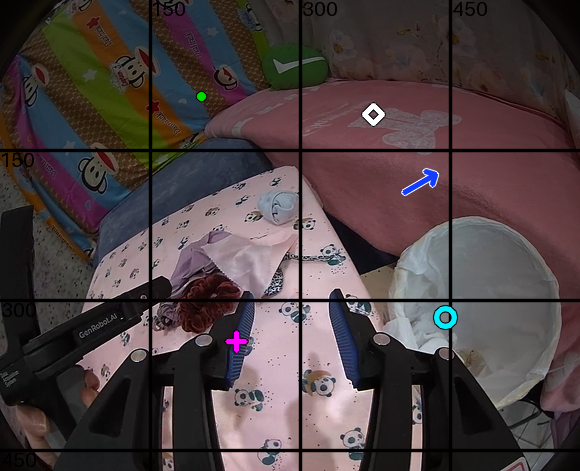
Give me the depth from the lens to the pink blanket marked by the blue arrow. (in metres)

The image puts the pink blanket marked by the blue arrow at a depth of 0.286 meters.

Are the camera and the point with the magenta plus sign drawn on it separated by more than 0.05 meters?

Yes.

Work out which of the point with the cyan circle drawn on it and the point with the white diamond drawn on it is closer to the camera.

When the point with the cyan circle drawn on it and the point with the white diamond drawn on it are compared by distance to the camera, the closer is the point with the cyan circle drawn on it.

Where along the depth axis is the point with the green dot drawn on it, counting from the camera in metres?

Looking through the camera, the point with the green dot drawn on it is about 0.822 meters away.

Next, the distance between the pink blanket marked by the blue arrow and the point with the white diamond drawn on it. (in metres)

As the crow flies, the pink blanket marked by the blue arrow to the point with the white diamond drawn on it is 0.285 meters.

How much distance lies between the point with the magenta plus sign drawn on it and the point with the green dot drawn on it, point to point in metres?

The point with the magenta plus sign drawn on it and the point with the green dot drawn on it are 1.109 meters apart.

